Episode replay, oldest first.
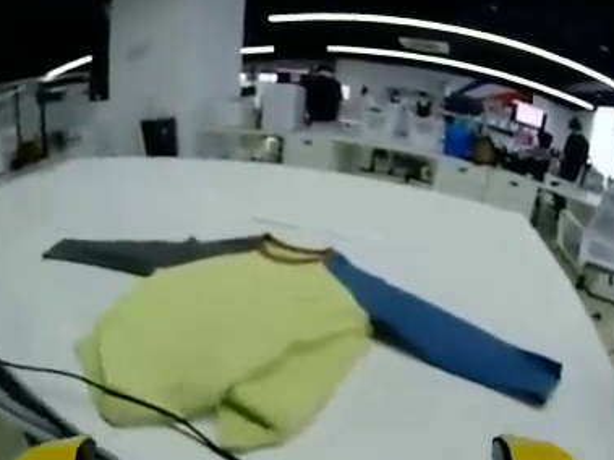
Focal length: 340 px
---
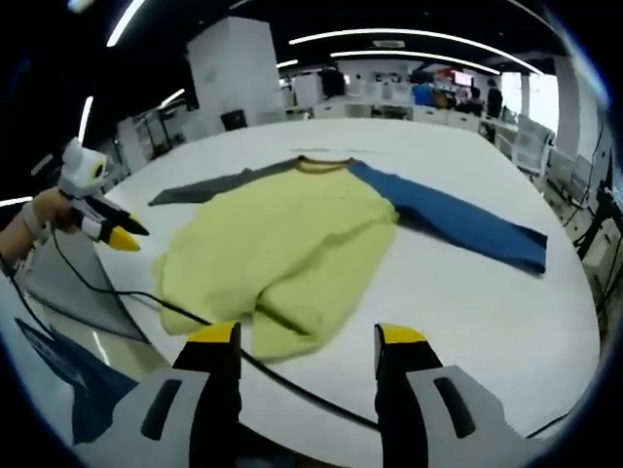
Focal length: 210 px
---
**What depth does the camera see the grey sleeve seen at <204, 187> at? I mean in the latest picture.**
1.5 ft

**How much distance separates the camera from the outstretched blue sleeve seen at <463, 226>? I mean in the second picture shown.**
0.7 ft

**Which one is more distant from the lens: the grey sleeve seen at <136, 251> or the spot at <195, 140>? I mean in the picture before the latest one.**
the spot at <195, 140>

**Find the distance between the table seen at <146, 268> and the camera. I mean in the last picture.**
0.9 ft

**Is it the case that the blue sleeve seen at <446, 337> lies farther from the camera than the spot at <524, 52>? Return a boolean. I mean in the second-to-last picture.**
false

